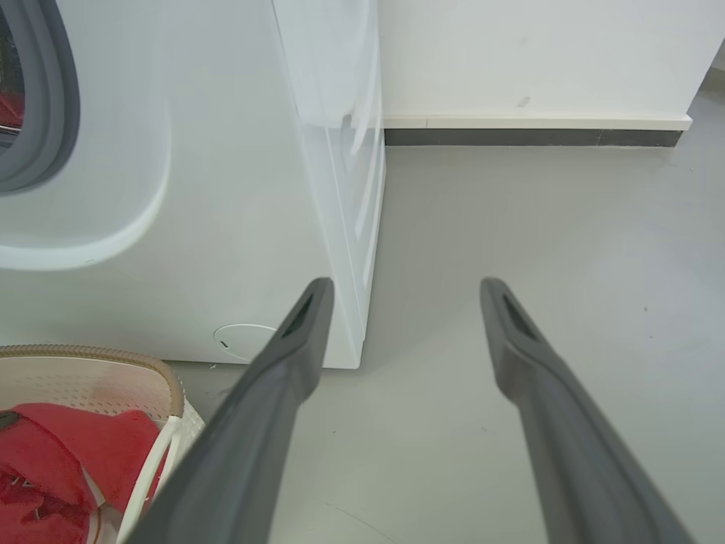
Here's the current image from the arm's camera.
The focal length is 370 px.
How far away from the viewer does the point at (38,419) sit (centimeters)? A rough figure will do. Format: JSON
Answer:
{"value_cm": 41}
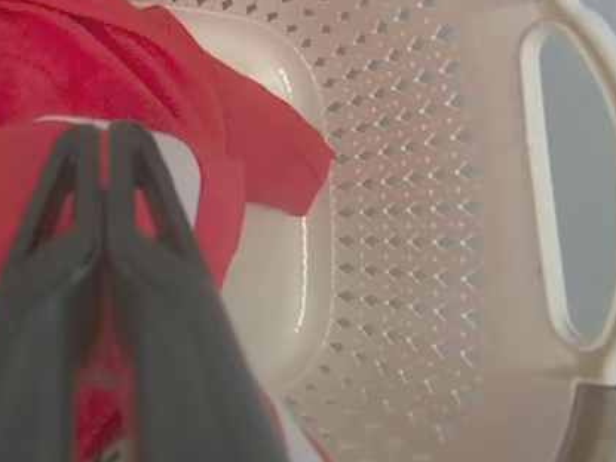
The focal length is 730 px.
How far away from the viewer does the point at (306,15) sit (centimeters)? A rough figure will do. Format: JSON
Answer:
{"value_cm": 32}
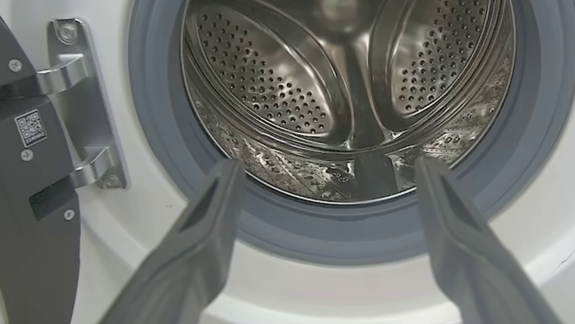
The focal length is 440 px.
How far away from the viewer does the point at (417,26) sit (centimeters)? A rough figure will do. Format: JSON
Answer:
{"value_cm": 69}
